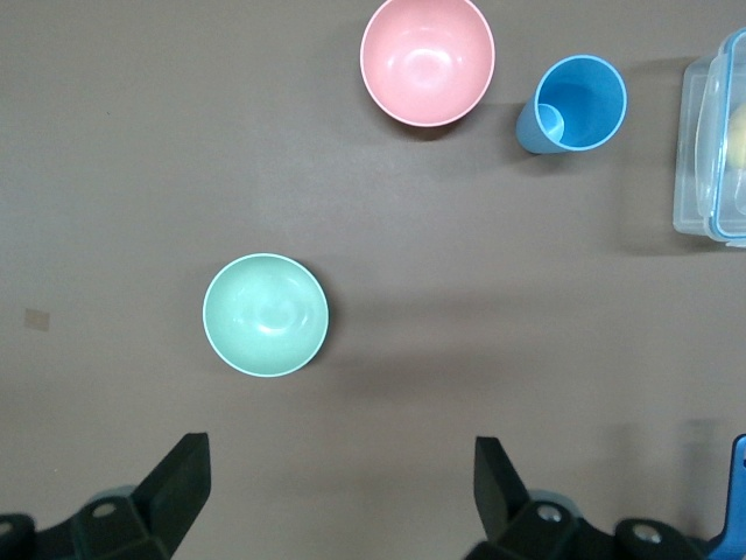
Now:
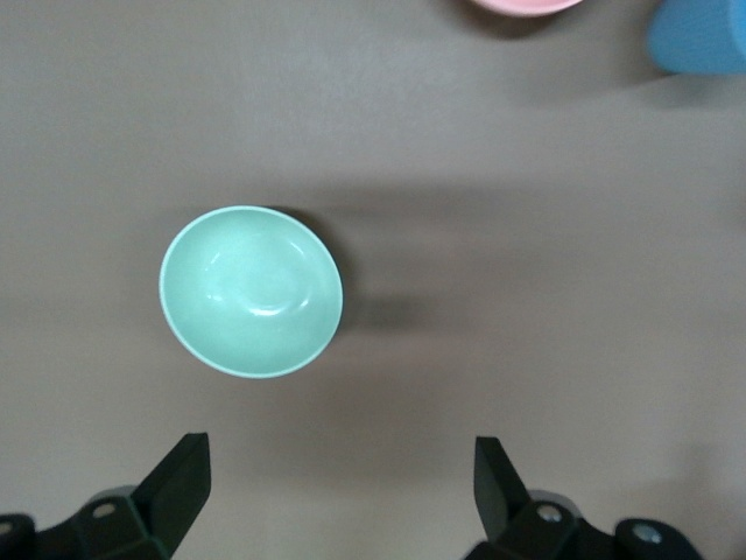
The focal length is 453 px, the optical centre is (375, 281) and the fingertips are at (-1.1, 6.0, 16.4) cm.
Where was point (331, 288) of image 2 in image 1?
[320, 310]
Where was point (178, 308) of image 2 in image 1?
[214, 329]
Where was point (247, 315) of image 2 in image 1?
[261, 334]
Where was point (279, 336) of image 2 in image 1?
[283, 347]
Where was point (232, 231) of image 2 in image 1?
[252, 273]
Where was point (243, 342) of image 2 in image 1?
[258, 352]
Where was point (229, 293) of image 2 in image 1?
[248, 319]
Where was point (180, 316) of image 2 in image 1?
[215, 334]
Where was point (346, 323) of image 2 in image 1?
[333, 340]
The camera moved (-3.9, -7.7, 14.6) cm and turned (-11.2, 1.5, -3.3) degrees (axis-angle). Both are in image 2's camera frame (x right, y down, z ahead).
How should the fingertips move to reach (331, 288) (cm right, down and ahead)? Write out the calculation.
Same point in image 1: (320, 310)
Lens distortion: small
Without the rotation = (320, 310) rotated by (11.2, -1.5, 3.3) degrees = (308, 217)
Disparity in y = 217 − 288 = -71 px
Pixels from centre = 217 − 281 = -64 px
Depth = (focal length × move down − pixels from centre × move ahead) / disparity = (453 × (-7.7) − (-64) × 14.6) / (-71) = (-3488.1 − (-934.4)) / (-71) = -2553.7 / (-71) = 36.0 cm
Right of the camera = (x − centre x) × depth / focal length = (331 − 375) × 36.0 / 453 = -3.5 cm
Down from the camera = (y − centre y) × depth / focal length = (288 − 281) × 36.0 / 453 = 0.6 cm
Offset = (right, down, depth) − fingertips = (-3.5, 0.6, 36.0) − (-1.1, 6.0, 16.4) = (-2.4, -5.4, 19.6) cm
Is that point where the fingertips would close? no
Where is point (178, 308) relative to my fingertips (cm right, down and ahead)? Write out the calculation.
Same point in image 1: (214, 329)
Lens distortion: small
Without the rotation = (214, 329) rotated by (11.2, -1.5, 3.3) degrees = (200, 230)
Disparity in y = 230 − 308 = -78 px
Pixels from centre = 230 − 281 = -51 px
Depth = (focal length × move down − pixels from centre × move ahead) / disparity = (453 × (-7.7) − (-51) × 14.6) / (-78) = (-3488.1 − (-744.6)) / (-78) = -2743.5 / (-78) = 35.2 cm
Right of the camera = (x − centre x) × depth / focal length = (178 − 375) × 35.2 / 453 = -15.3 cm
Down from the camera = (y − centre y) × depth / focal length = (308 − 281) × 35.2 / 453 = 2.1 cm
Offset = (right, down, depth) − fingertips = (-15.3, 2.1, 35.2) − (-1.1, 6.0, 16.4) = (-14.2, -3.9, 18.8) cm
Is that point where the fingertips would close? no
